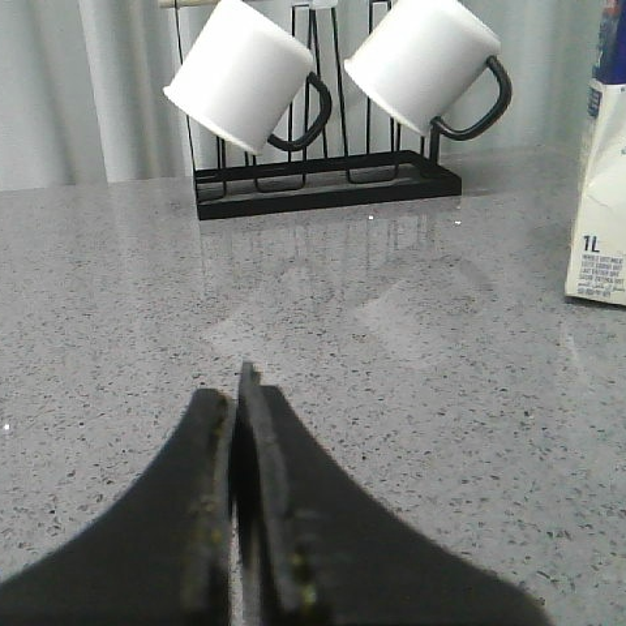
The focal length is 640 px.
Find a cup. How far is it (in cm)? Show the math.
Location: (245, 68)
Endpoints: (194, 44), (321, 129)
Span in the image = sqrt((321 - 194)^2 + (129 - 44)^2) = 153 px
True span: about 12.2 cm
Depth = focal length * true span / span in the image = 640 * 12.2 / 153 = 51.0 cm
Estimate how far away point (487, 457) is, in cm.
24.2
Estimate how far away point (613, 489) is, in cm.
22.1
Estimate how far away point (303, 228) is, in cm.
50.6
